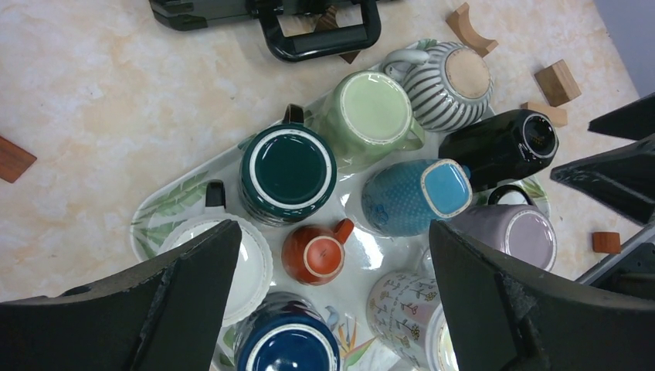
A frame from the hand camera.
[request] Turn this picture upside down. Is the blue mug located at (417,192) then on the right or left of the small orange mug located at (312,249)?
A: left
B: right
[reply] A
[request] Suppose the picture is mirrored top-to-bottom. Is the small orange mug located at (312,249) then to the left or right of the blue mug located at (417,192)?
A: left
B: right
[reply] A
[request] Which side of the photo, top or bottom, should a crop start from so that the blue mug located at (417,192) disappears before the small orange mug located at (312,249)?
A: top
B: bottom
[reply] A
